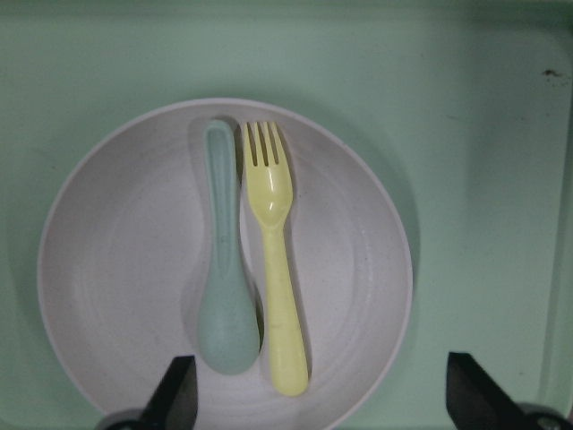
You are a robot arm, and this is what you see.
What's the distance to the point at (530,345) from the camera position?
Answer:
25.1 cm
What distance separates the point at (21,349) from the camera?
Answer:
23.9 cm
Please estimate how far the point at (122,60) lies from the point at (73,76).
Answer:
2.7 cm
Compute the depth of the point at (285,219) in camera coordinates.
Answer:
22.5 cm
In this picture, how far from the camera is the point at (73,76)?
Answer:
22.0 cm
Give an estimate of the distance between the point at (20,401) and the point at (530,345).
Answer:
30.7 cm
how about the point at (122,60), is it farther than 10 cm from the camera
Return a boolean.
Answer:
true
